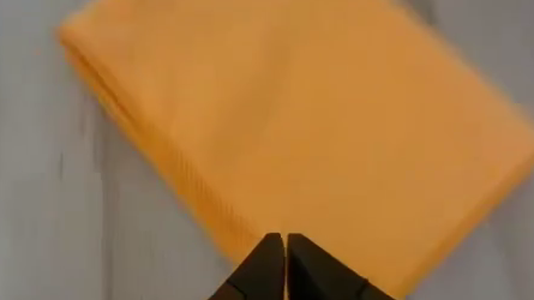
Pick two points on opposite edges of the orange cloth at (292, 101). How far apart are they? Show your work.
Physical size ≈ 14.8 cm
Edge pixels: (188, 205), (394, 1)
Apparent size = sqrt((394 - 188)^2 + (205 - 1)^2) = 290 px
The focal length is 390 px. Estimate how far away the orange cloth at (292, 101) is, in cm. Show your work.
Distance = focal length * physical size / apparent size = 390 * 14.8 / 290 = 19.9 cm
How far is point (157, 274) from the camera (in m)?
0.18
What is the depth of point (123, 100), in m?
0.18
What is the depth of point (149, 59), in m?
0.18
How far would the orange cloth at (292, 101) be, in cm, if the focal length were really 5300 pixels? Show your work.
Distance = focal length * physical size / apparent size = 5300 * 14.8 / 290 = 270.5 cm
